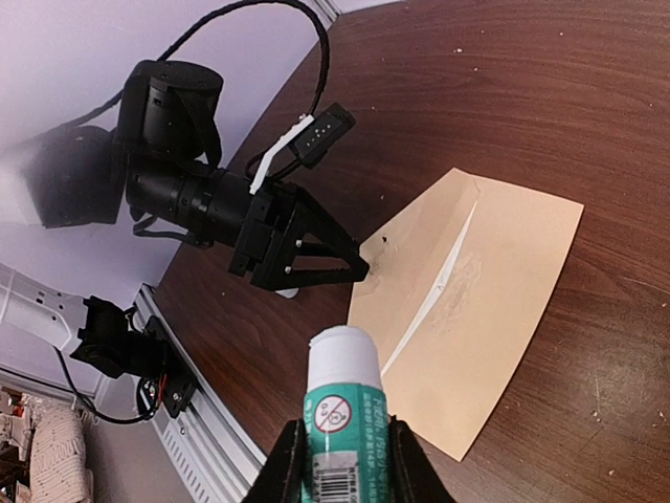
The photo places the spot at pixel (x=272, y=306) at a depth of 39.2 centimeters.
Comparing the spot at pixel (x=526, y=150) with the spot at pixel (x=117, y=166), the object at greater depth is the spot at pixel (x=526, y=150).
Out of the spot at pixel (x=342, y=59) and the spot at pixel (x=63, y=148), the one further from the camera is the spot at pixel (x=342, y=59).
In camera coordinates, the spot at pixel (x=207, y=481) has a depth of 32.9 centimeters.
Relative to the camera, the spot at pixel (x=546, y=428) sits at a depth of 19.2 centimeters.
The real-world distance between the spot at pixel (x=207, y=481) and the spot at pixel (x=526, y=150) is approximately 48.5 centimeters.
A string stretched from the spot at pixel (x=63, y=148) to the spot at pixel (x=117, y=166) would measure 5.3 centimeters.
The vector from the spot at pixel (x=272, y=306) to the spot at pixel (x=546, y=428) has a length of 30.0 centimeters.
